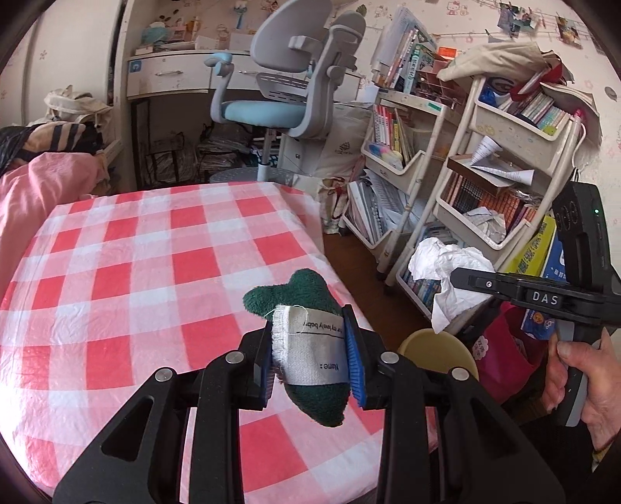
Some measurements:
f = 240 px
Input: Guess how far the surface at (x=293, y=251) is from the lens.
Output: Somewhere near 30.9 cm.
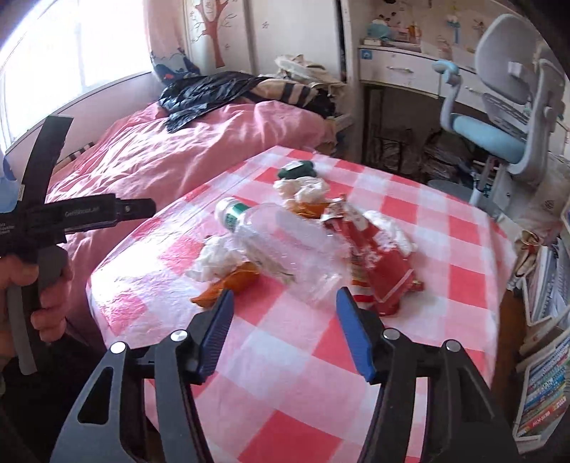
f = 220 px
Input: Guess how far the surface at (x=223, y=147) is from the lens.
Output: Somewhere near 43.9 cm.
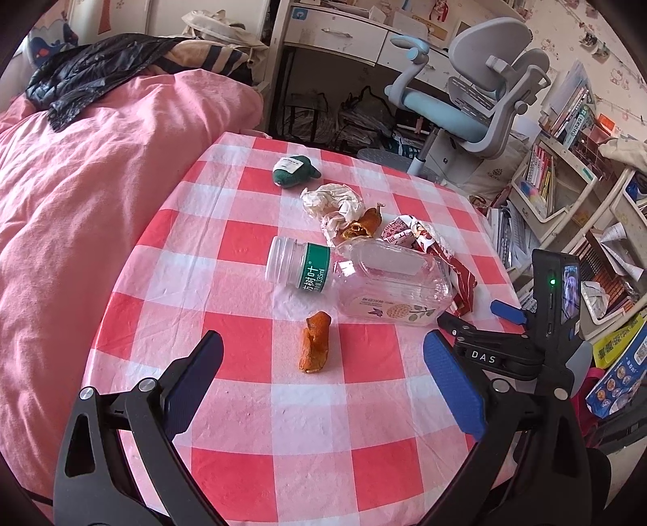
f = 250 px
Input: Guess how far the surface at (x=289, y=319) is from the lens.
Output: Somewhere near 20.0 cm.
